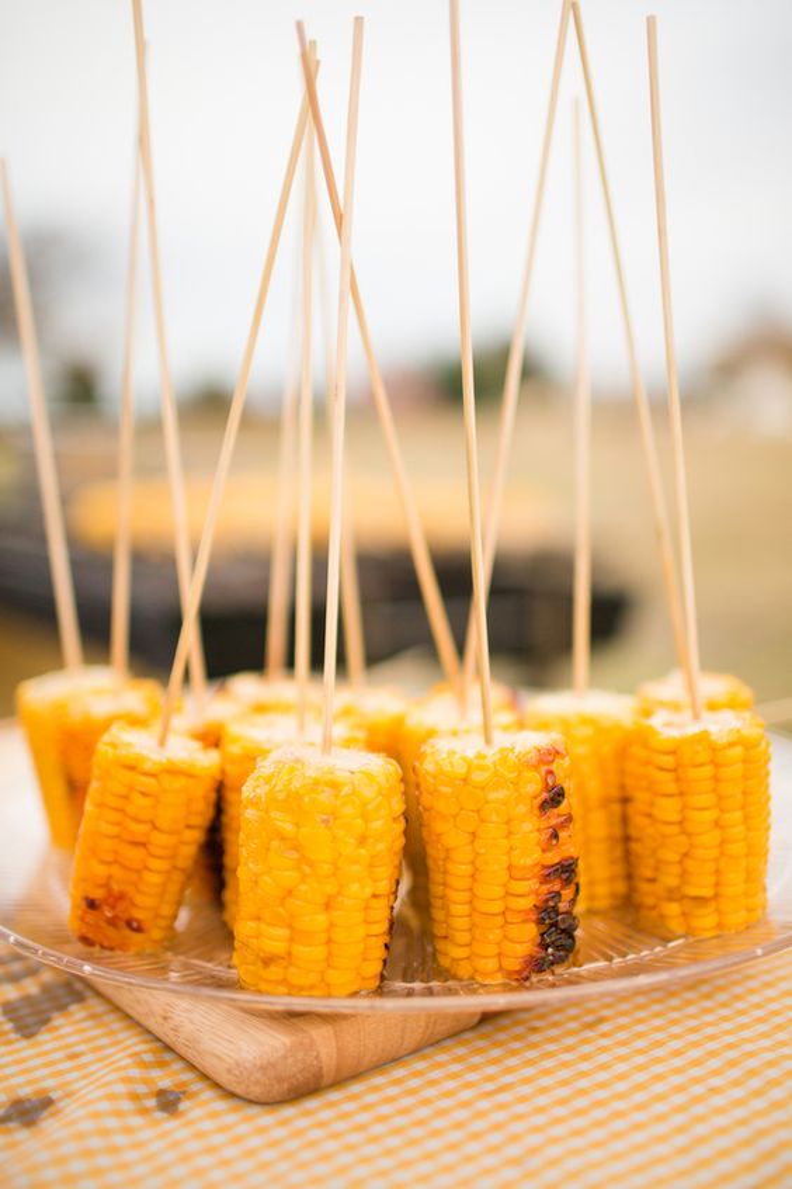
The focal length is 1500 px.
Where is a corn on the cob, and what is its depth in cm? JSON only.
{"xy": [318, 870], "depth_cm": 43.2}
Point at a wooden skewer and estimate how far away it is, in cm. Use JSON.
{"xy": [339, 382], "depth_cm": 45.8}
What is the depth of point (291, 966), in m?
0.437
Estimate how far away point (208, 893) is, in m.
0.534
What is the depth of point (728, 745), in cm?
48.2
